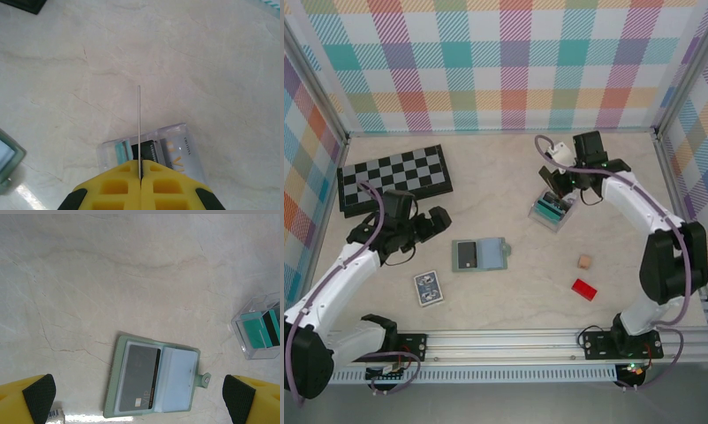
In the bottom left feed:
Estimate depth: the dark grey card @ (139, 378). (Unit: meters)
0.232
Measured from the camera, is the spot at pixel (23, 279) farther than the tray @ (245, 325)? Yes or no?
no
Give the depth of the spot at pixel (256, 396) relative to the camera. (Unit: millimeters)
68
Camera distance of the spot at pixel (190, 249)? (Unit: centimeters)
28.8
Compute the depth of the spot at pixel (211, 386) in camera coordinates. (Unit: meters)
0.319
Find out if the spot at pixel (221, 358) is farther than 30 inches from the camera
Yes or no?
no
